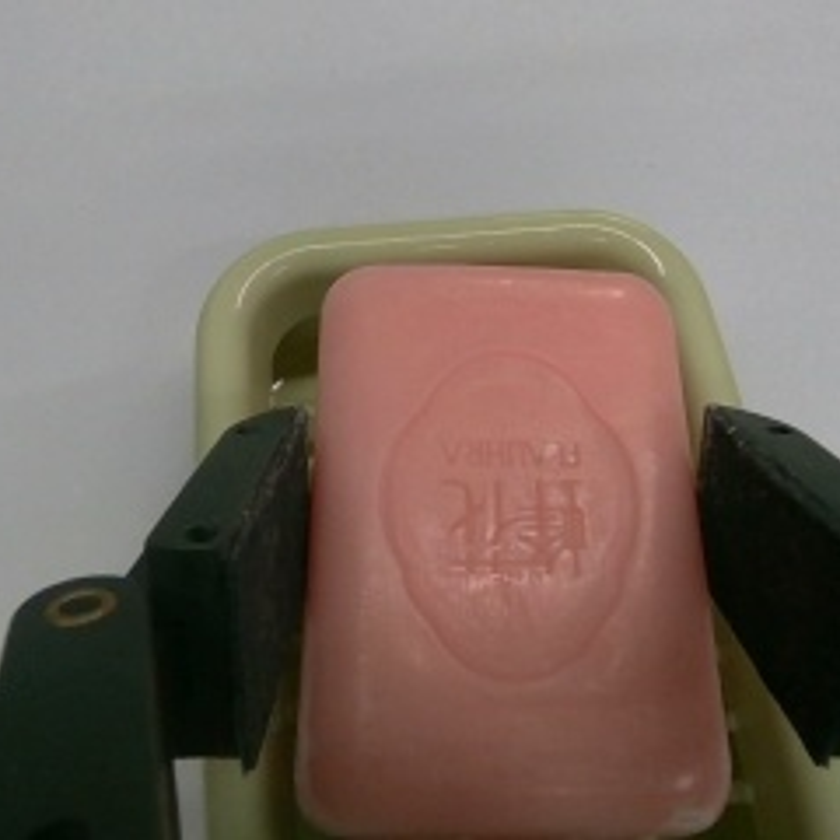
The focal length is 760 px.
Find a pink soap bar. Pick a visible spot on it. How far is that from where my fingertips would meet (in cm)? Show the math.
Where the fingertips would meet: at (488, 470), depth: about 11.4 cm
Pink soap bar: at (512, 705), depth: about 7.5 cm
Forward = object depth - fingertip depth = 7.5 - 11.4 = -3.9 cm
Right of the fingertips: about -0.1 cm
Down from the fingertips: about 2.1 cm
Total distance = sqrt(forward^2 + right^2 + down^2) = sqrt((-3.9)^2 + (-0.1)^2 + 2.1^2) = 4.4 cm
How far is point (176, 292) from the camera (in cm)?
15.7
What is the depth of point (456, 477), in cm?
8.2
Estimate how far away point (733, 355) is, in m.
0.16
